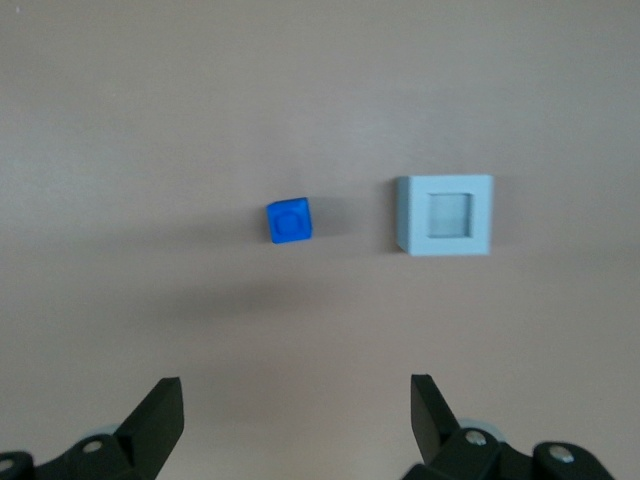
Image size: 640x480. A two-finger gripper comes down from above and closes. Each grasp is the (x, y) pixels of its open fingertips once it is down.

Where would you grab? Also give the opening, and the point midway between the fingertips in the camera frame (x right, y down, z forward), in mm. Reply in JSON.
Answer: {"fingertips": [[262, 224], [319, 215]], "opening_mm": 71, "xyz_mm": [-41, -25, 476]}

